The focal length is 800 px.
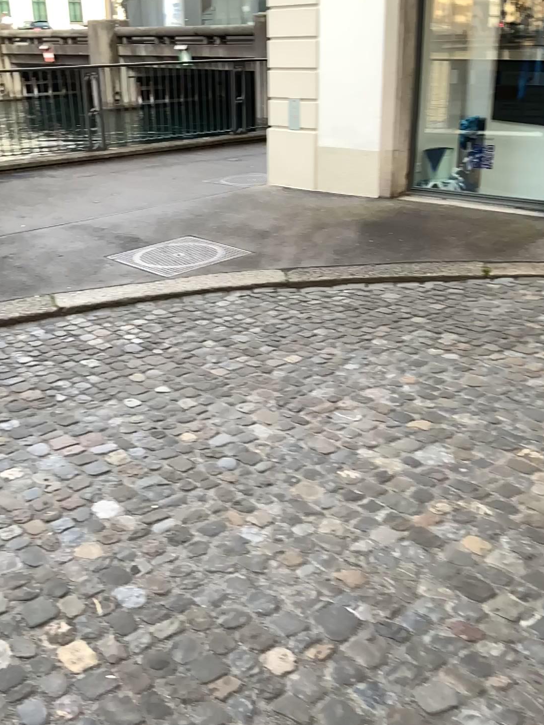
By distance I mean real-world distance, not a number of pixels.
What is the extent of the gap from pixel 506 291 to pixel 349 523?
2.84m

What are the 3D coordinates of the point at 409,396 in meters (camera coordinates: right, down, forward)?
(0.61, 0.15, 3.58)

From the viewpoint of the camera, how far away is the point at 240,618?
2200 millimetres

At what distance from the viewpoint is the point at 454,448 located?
3084 millimetres

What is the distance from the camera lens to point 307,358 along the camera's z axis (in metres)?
4.09

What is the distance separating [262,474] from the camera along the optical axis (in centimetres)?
297

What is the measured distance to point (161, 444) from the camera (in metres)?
3.26

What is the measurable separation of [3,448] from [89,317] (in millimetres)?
1785

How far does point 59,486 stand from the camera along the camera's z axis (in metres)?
2.98

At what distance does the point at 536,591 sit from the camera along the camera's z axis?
7.35ft

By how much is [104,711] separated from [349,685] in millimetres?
596

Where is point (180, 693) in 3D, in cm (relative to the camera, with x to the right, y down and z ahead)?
(-23, 81, 194)

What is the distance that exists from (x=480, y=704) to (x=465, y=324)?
2.85 meters

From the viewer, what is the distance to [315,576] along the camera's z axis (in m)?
2.36

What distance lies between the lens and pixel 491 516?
2618 mm

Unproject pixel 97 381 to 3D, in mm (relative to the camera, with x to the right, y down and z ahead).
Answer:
(-867, 94, 3982)

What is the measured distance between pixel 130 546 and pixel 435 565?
0.96 meters
